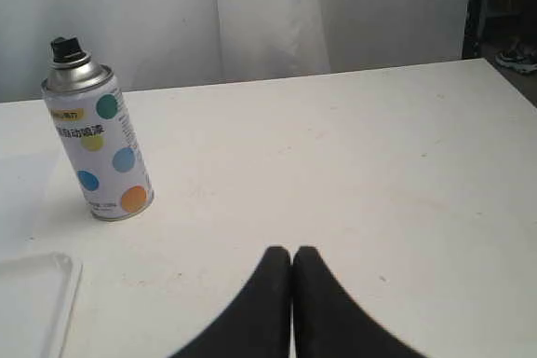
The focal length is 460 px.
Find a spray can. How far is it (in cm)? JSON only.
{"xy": [100, 151], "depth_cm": 40.0}
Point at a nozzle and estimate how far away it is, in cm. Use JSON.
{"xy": [65, 48], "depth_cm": 37.1}
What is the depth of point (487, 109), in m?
0.58
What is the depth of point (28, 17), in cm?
79.0
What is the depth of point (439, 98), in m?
0.62
